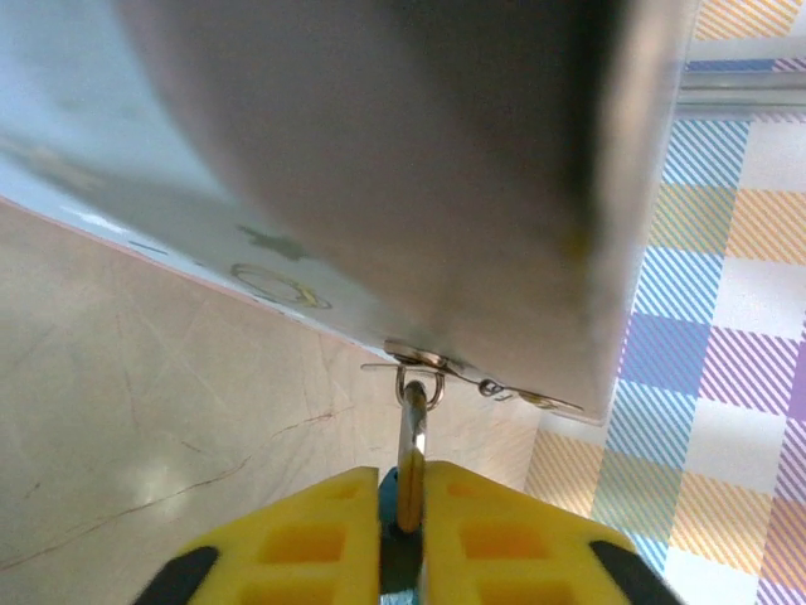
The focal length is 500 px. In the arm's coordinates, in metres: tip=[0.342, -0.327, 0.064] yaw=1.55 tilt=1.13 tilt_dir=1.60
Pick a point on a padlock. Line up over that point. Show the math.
Padlock: pixel (389, 499)
Where the gripper would land: (226, 432)
Gap right in the image ≈ -0.006 m (measured in the arm's xy plane; from this camera angle, the point appears right of the landing spot)
Gap up in the image ≈ 0.004 m
Image right, in the arm's axes = (cos(yaw), sin(yaw)) = (cos(1.55), sin(1.55)) = (0.021, 1.000)
Image up, in the arm's axes = (-sin(yaw), cos(yaw)) = (-1.000, 0.021)
Move = gap right × image right + gap up × image up = -0.006 × (0.021, 1.000) + 0.004 × (-1.000, 0.021) = (-0.004, -0.006) m
Goal = tip + move = (0.342, -0.327) + (-0.004, -0.006) = (0.338, -0.333) m
Distance to move = √((-0.004)² + (-0.006)²) = 0.007 m
Lined up already (within 0.02 m)? 0.007 < 0.02, so yes
